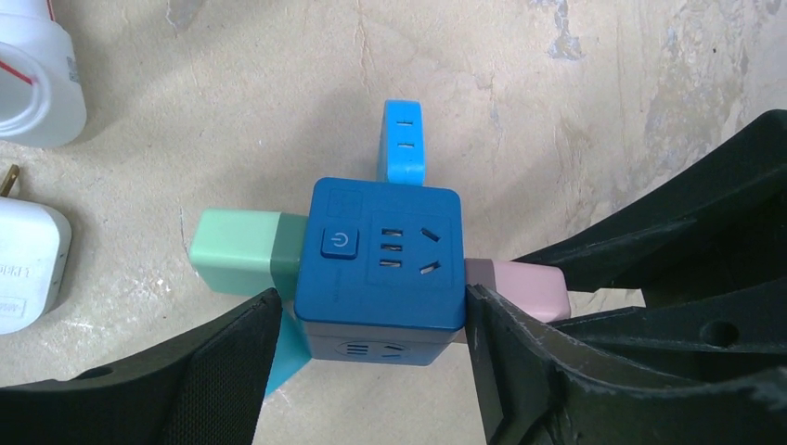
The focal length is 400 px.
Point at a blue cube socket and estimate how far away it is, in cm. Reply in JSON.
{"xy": [380, 282], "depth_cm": 13.9}
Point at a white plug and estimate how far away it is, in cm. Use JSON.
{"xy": [33, 226], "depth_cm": 16.6}
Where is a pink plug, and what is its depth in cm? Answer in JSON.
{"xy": [531, 283], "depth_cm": 16.1}
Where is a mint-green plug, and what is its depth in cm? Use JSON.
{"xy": [247, 243], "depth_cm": 15.0}
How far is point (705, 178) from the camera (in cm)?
14.1
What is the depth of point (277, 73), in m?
0.22
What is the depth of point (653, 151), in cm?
32.3
